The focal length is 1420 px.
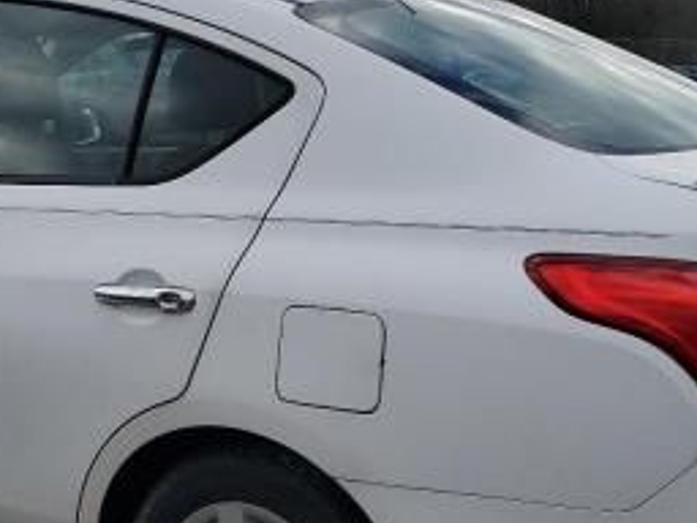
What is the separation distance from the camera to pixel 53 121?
3260 millimetres

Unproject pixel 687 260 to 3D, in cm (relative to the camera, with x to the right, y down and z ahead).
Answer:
(56, 0, 242)

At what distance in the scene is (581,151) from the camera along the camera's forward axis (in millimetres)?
2681

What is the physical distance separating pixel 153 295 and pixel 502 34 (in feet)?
3.67

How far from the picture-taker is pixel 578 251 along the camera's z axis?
2477 millimetres

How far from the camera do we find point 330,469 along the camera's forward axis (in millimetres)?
2613

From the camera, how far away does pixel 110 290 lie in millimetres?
2906

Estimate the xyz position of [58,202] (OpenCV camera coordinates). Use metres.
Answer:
(-0.64, -0.13, 3.10)

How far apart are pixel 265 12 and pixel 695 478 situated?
137 centimetres

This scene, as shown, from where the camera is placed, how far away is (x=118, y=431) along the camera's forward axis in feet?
9.52

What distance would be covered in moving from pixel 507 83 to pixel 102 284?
94 centimetres

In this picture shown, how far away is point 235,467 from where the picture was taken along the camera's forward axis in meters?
2.77

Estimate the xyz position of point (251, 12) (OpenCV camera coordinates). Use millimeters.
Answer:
(-209, -530, 3066)

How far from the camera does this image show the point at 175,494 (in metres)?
2.88

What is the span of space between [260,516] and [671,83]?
1.58 meters

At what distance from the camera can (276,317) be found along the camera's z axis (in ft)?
8.81

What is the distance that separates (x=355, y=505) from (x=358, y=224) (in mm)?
529
